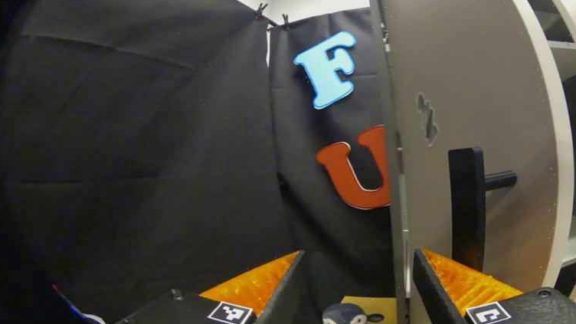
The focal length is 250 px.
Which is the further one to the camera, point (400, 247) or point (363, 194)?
point (363, 194)

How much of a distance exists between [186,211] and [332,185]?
55.4 centimetres

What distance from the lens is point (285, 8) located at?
1.529 m

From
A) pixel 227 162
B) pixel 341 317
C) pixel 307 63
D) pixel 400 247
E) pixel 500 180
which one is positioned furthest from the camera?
pixel 307 63

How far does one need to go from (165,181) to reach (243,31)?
71.8cm

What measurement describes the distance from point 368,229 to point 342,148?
377mm

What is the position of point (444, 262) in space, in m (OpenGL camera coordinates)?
(0.074, -0.062, -0.097)

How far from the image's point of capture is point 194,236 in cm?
68.9

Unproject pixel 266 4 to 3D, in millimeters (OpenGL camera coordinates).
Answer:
(-170, 825, -948)

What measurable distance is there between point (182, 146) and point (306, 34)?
0.781m

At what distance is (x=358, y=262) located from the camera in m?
0.907

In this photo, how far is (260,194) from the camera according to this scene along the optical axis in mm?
915

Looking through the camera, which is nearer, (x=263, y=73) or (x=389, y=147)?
(x=389, y=147)

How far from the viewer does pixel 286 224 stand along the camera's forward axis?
1.005 m

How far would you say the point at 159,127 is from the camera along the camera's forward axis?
637mm

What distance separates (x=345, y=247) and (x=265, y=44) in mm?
1062

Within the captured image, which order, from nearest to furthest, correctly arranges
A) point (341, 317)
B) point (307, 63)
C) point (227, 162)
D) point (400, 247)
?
point (400, 247)
point (341, 317)
point (227, 162)
point (307, 63)

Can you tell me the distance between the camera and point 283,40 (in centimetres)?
104.5

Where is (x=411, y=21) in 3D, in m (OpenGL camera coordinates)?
(0.135, 0.194, -0.219)

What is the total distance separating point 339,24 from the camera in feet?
3.045

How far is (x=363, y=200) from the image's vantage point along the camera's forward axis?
87.8 cm

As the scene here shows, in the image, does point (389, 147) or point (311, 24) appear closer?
point (389, 147)

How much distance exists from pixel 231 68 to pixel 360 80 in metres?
0.508
